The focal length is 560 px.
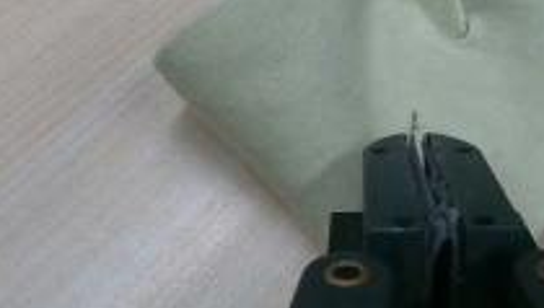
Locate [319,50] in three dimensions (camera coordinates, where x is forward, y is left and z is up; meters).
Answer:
(0.102, -0.009, 0.019)

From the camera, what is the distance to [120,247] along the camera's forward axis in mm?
117

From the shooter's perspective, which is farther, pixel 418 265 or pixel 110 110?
pixel 110 110

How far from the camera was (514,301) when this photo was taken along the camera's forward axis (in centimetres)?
6.1

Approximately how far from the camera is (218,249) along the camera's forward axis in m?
0.116

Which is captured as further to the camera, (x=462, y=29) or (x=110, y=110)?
(x=110, y=110)

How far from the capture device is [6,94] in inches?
5.24

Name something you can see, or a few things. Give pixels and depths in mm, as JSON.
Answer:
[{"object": "cloth", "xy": [433, 27], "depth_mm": 107}]

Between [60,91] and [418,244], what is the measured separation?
93 millimetres

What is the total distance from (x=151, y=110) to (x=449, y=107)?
6.5 centimetres

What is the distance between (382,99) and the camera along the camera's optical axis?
0.103m

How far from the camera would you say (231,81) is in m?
0.115

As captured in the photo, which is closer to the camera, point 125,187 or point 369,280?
point 369,280

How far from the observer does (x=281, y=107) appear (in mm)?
110

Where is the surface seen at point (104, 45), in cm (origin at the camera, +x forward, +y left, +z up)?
(13.8, 3.8, 2.5)

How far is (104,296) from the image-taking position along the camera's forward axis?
113 mm

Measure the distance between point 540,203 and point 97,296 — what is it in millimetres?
84

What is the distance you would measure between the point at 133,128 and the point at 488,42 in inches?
3.03
